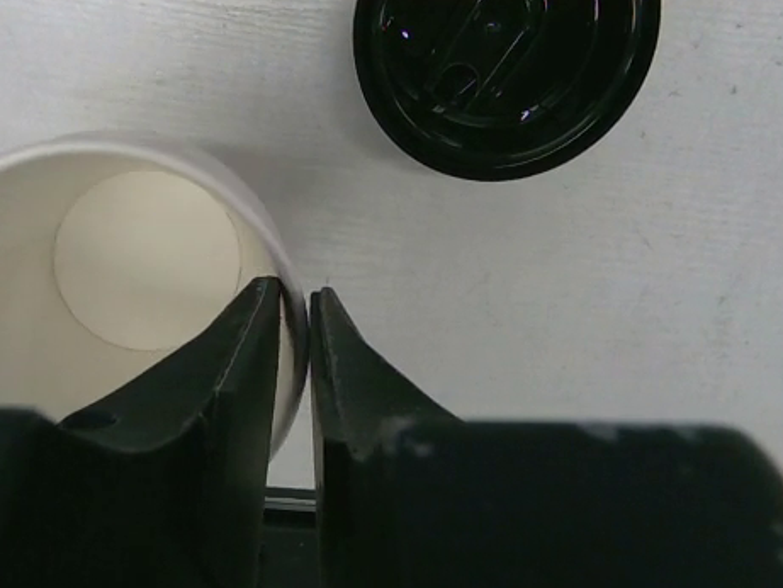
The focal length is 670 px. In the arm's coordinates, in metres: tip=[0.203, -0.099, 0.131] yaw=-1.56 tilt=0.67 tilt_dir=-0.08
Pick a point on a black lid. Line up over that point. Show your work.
Black lid: pixel (506, 24)
Going straight down, the gripper lands at: (286, 197)
Offset right in the picture ~ 0.069 m
Offset up in the picture ~ 0.064 m
Picture right, in the arm's axes = (cos(yaw), sin(yaw)) = (cos(-1.56), sin(-1.56)) = (0.011, -1.000)
Picture up, in the arm's axes = (-sin(yaw), cos(yaw)) = (1.000, 0.011)
Move = offset right * picture right + offset up * picture up = 0.069 * (0.011, -1.000) + 0.064 * (1.000, 0.011) = (0.065, -0.068) m
Goal = tip + move = (0.203, -0.099) + (0.065, -0.068) = (0.268, -0.167) m
Distance to move = sqrt(0.065**2 + (-0.068)**2) = 0.094 m
Lined up before the move (within 0.02 m)? 0.094 >= 0.02, so no
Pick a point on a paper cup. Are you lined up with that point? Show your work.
Paper cup: pixel (75, 259)
Going straight down, the gripper lands at: (286, 197)
Offset right in the picture ~ -0.067 m
Offset up in the picture ~ -0.008 m
Picture right, in the arm's axes = (cos(yaw), sin(yaw)) = (cos(-1.56), sin(-1.56)) = (0.011, -1.000)
Picture up, in the arm's axes = (-sin(yaw), cos(yaw)) = (1.000, 0.011)
Move = offset right * picture right + offset up * picture up = -0.067 * (0.011, -1.000) + (-0.008) * (1.000, 0.011) = (-0.009, 0.067) m
Goal = tip + move = (0.203, -0.099) + (-0.009, 0.067) = (0.194, -0.032) m
Distance to move = sqrt((-0.009)**2 + 0.067**2) = 0.068 m
Lined up (within 0.02 m)? 0.068 >= 0.02, so no
